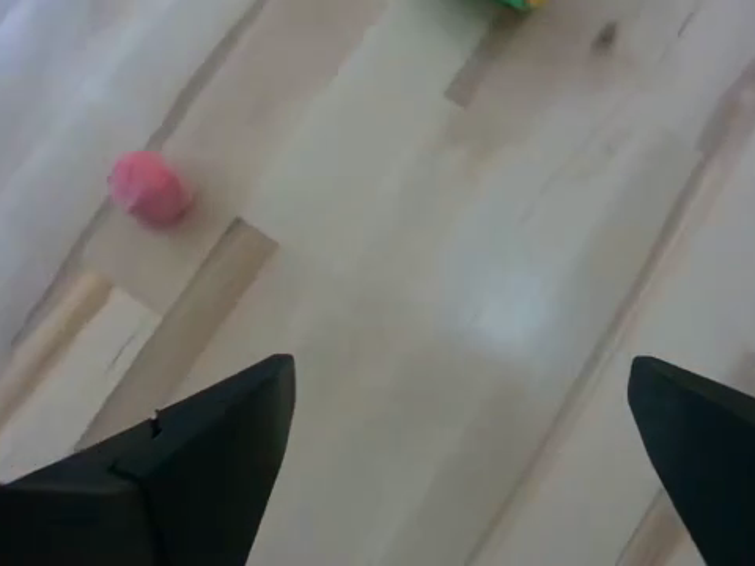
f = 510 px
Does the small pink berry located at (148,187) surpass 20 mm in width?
Yes.
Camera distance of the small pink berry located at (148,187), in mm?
Roughly 208 mm from the viewpoint.
